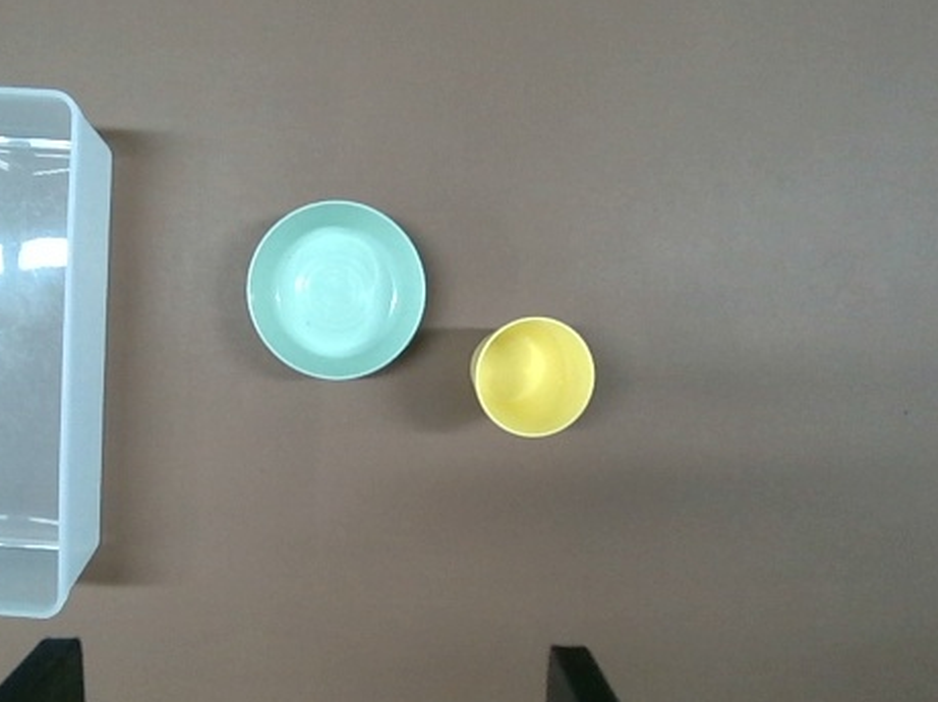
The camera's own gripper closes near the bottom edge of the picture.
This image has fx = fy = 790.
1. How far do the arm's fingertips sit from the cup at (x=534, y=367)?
approximately 0.427m
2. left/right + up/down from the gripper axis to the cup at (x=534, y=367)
0.129m right and 0.044m up
